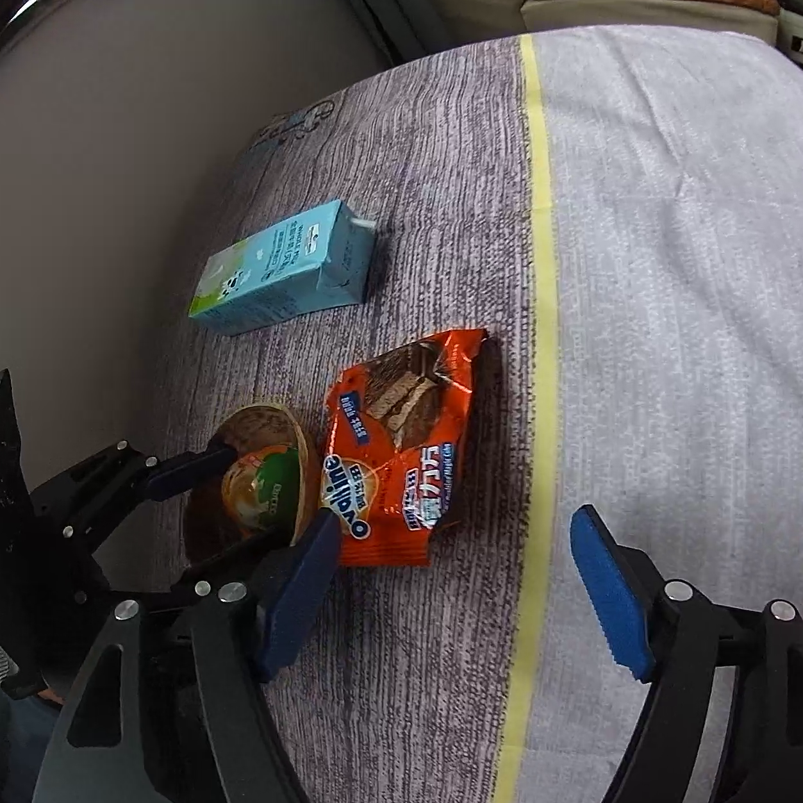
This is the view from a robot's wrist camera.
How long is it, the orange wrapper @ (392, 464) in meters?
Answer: 0.089 meters
